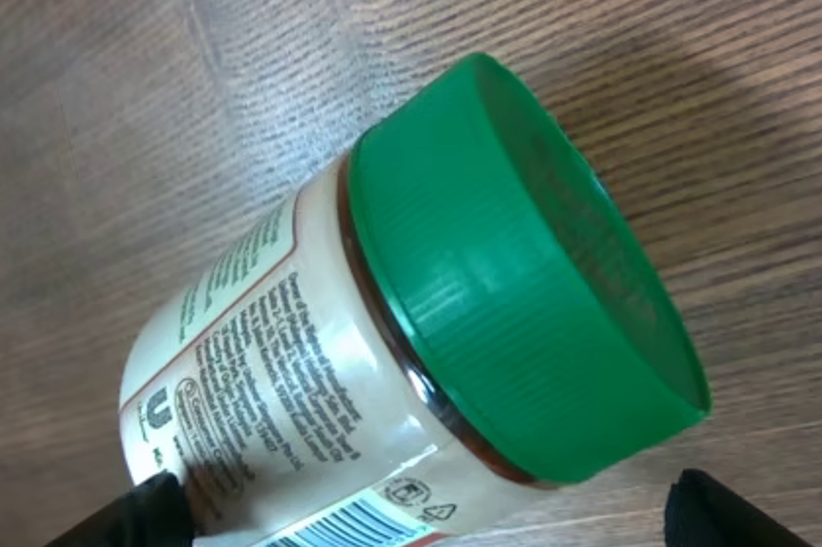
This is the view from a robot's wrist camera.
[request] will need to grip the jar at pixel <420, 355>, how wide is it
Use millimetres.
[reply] 55
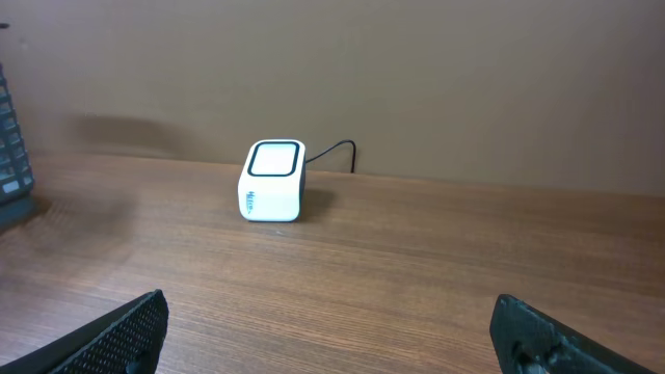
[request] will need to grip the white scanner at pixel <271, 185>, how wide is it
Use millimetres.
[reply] 93
